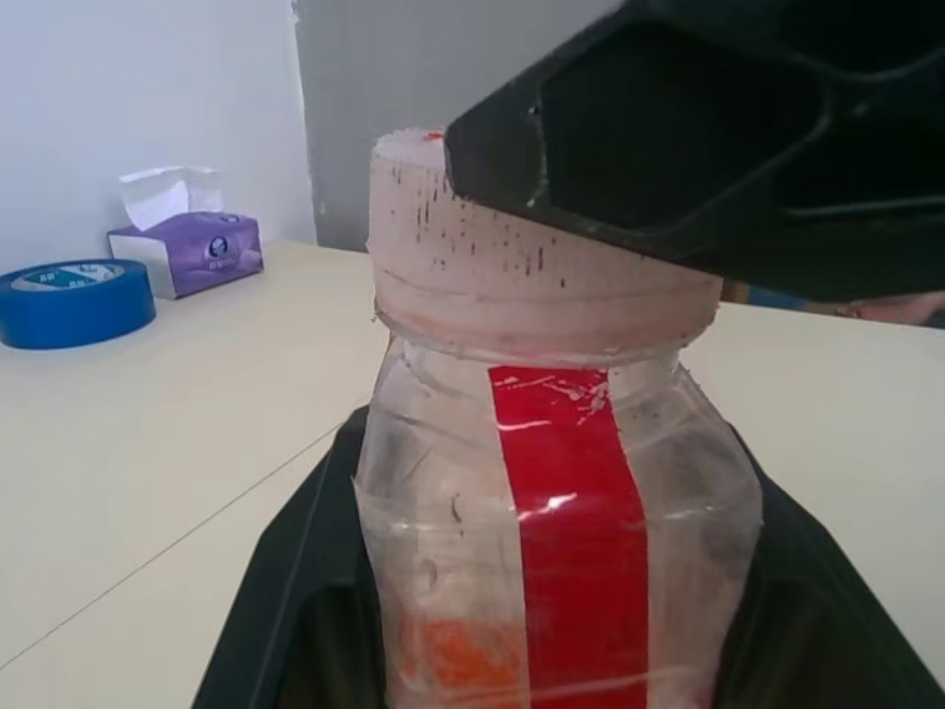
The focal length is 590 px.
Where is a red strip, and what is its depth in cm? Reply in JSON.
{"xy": [579, 505], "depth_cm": 5.6}
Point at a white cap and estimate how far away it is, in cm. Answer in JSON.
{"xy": [470, 276], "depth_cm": 5.8}
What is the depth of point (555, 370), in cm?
6.0
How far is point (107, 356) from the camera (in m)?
0.456
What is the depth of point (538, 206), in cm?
5.1
